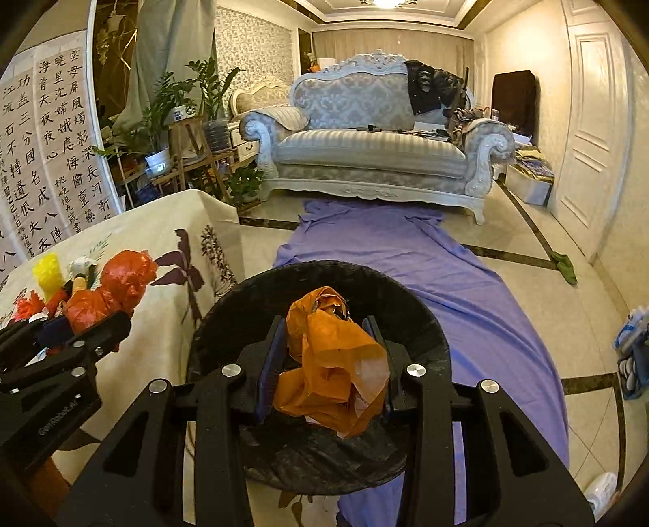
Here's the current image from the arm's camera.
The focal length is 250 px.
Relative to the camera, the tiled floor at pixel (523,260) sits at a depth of 115 centimeters.
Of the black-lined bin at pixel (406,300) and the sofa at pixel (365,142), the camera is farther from the sofa.
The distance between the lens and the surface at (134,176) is 117 centimeters.
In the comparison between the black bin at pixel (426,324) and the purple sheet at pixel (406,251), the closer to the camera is the black bin.
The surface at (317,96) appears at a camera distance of 185 centimeters.
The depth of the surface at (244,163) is 253 centimeters.
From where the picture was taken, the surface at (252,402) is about 6 centimeters away.
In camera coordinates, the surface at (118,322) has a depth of 10 centimeters.
